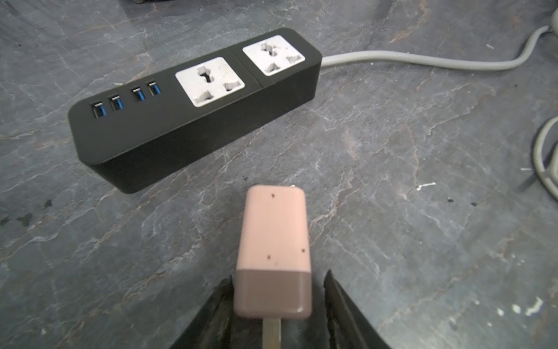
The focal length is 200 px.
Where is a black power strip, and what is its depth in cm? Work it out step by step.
Position in the image: (154, 124)
Endpoints: (78, 156), (319, 68)
Span in pixels = sqrt((319 - 78)^2 + (156 - 68)^2) = 257 px
Real span ≈ 15.1 cm
Depth = focal length * real span / span in pixels = 200 * 15.1 / 257 = 11.8 cm
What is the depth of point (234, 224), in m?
0.115
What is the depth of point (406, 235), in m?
0.116
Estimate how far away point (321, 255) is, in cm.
10.9
